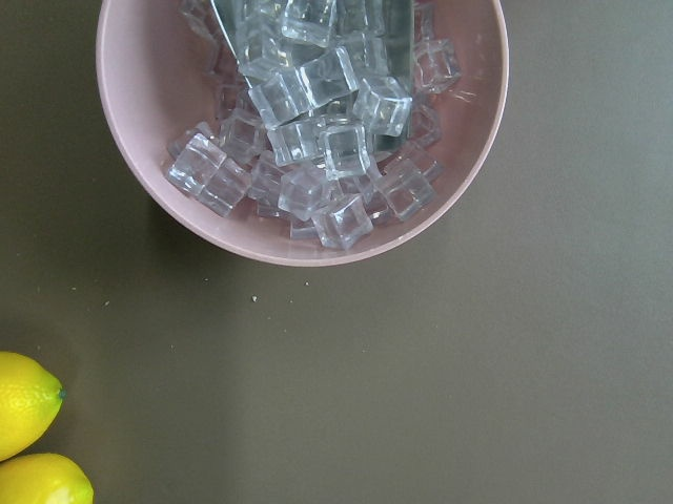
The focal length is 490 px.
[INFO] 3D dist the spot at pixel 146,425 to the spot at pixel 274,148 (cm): 21.6
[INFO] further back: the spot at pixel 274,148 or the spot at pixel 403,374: spot at pixel 403,374
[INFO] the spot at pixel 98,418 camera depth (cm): 33.3
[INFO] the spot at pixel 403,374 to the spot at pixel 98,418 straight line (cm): 21.3
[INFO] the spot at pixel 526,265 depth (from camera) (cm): 34.8
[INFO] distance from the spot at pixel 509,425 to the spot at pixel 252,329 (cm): 19.7
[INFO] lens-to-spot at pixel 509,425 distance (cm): 35.2
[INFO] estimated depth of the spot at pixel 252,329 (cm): 33.7
